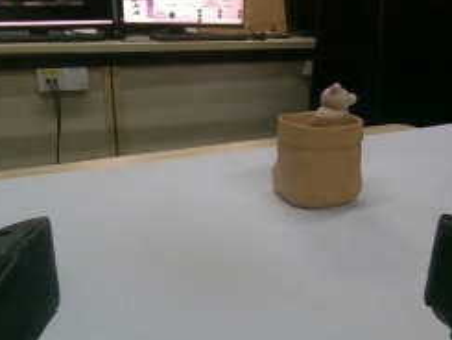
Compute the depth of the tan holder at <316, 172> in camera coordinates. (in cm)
36.0 cm
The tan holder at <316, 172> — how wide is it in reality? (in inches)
3.0 in
